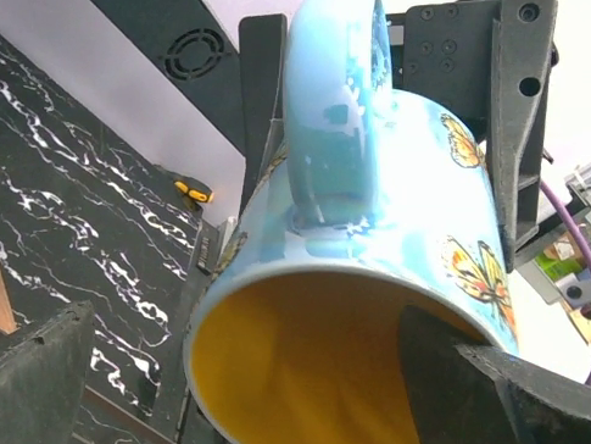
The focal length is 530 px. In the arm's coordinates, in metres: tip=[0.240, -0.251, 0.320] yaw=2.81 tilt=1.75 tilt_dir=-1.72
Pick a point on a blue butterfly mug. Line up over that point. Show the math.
Blue butterfly mug: at (362, 240)
Going straight down, the gripper lands at: (242, 311)
Error right in the picture ~ -0.008 m, ignoring height (the point only appears right of the landing spot because of the viewpoint)
Error up in the picture ~ -0.019 m, ignoring height (the point only appears above the landing spot because of the viewpoint)
Picture right, in the arm's axes = (cos(yaw), sin(yaw)) = (cos(2.81), sin(2.81)) = (-0.946, 0.326)
Picture up, in the arm's axes = (-sin(yaw), cos(yaw)) = (-0.326, -0.946)
Move = error right * picture right + error up * picture up = -0.008 * (-0.946, 0.326) + (-0.019) * (-0.326, -0.946) = (0.014, 0.015) m
Goal = tip + move = (0.240, -0.251) + (0.014, 0.015) = (0.254, -0.236) m
Distance to move = sqrt(0.014**2 + 0.015**2) = 0.021 m
Lined up already (within 0.02 m)? 0.021 >= 0.02, so no
